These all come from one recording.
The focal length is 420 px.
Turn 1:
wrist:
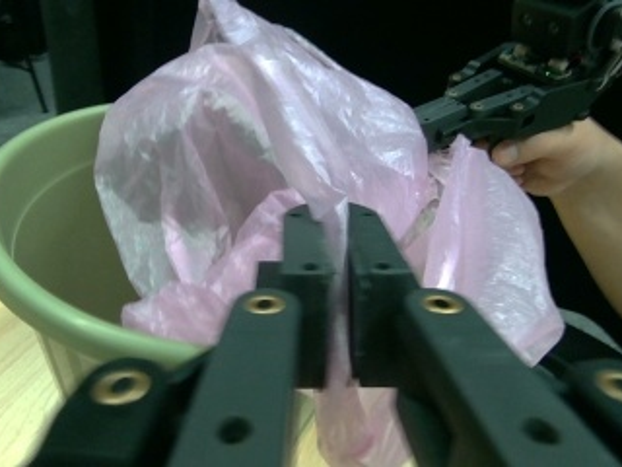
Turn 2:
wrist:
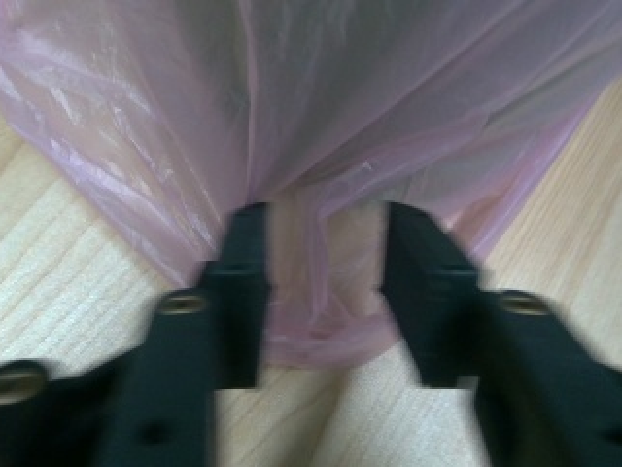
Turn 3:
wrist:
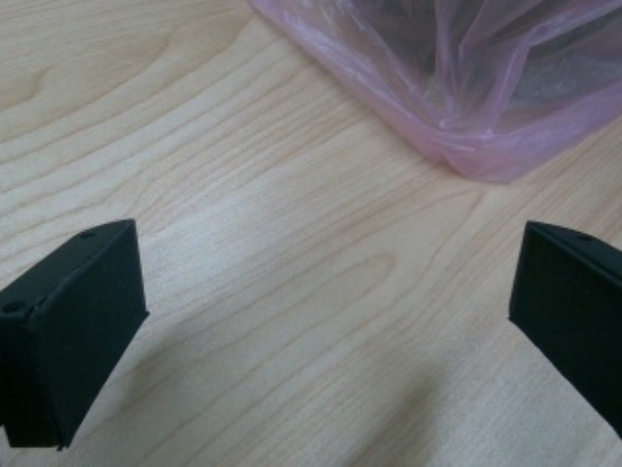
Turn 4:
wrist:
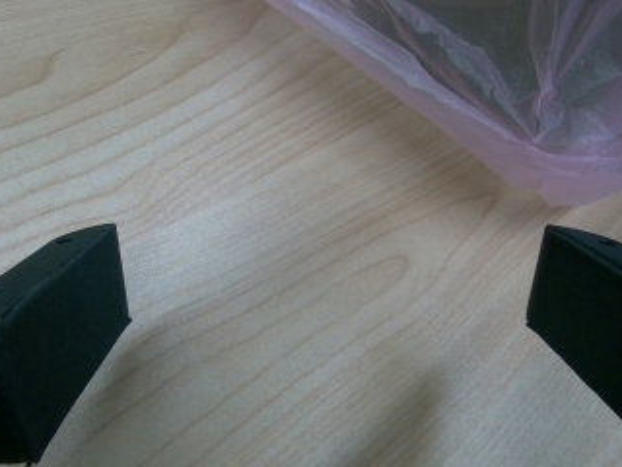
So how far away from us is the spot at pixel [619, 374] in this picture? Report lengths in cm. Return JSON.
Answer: {"result_cm": 7.4}
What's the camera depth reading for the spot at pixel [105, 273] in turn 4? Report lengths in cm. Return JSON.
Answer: {"result_cm": 7.8}
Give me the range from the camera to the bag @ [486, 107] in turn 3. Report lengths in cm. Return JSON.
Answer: {"result_cm": 15.0}
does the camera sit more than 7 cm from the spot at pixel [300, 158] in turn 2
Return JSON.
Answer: {"result": true}
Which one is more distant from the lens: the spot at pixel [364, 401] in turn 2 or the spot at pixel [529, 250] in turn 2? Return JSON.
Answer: {"result": "spot at pixel [529, 250] in turn 2"}
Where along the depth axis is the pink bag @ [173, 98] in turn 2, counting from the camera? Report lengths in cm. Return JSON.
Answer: {"result_cm": 13.1}
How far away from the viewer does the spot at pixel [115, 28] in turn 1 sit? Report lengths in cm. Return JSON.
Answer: {"result_cm": 140.7}
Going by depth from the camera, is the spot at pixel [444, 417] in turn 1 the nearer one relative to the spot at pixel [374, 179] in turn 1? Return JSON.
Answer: {"result": true}
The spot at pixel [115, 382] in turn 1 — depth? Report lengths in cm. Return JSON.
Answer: {"result_cm": 5.8}
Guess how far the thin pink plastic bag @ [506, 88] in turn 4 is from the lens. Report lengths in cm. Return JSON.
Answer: {"result_cm": 15.8}
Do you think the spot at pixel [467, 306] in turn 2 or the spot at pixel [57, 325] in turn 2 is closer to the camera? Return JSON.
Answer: {"result": "spot at pixel [467, 306] in turn 2"}
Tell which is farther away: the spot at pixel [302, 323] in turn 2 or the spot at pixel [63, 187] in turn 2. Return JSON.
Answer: {"result": "spot at pixel [63, 187] in turn 2"}
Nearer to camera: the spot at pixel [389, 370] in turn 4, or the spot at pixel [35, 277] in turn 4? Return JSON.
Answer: {"result": "spot at pixel [35, 277] in turn 4"}
